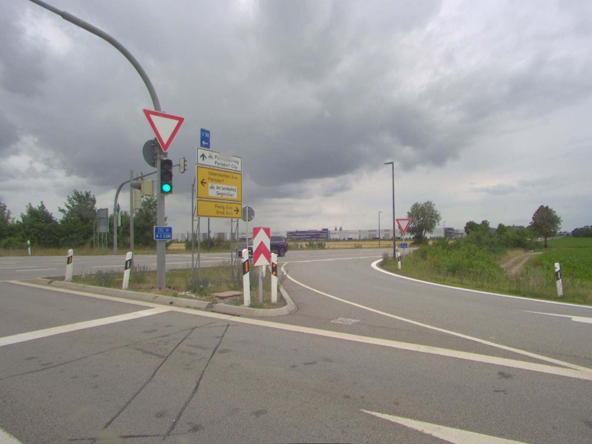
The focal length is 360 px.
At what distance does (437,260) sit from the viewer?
74.2ft

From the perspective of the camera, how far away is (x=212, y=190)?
42.5ft

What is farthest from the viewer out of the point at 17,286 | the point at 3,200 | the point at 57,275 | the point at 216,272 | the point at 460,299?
the point at 3,200

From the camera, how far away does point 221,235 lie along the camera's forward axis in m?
47.2

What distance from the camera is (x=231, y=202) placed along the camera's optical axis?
1370 cm

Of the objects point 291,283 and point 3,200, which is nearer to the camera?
point 291,283

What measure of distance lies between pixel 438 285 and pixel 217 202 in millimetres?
8581

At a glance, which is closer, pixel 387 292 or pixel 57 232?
pixel 387 292

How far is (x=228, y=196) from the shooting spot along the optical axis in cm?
1354

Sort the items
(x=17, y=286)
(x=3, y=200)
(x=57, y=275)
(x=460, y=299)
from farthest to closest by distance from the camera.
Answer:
(x=3, y=200) > (x=57, y=275) > (x=17, y=286) > (x=460, y=299)

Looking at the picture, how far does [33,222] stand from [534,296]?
45286 millimetres

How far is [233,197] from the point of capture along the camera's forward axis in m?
13.7

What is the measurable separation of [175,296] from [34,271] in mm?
10342

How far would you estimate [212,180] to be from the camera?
42.6 feet

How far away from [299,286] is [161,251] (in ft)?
85.1

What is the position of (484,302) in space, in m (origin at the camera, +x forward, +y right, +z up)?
(8.77, 4.70, -1.92)

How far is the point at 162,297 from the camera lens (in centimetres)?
834

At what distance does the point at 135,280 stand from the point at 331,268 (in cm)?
1132

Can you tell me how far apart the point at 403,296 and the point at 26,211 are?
4519cm

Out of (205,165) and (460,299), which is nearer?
(460,299)

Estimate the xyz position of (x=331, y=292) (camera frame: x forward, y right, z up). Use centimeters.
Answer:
(988, 99, -185)

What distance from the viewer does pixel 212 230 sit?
44832 mm

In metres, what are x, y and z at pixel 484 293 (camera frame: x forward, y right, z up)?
(10.91, 5.84, -2.14)
